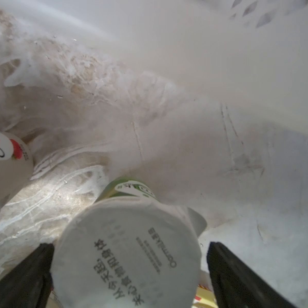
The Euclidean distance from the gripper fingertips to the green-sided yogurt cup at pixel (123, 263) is 14 millimeters.
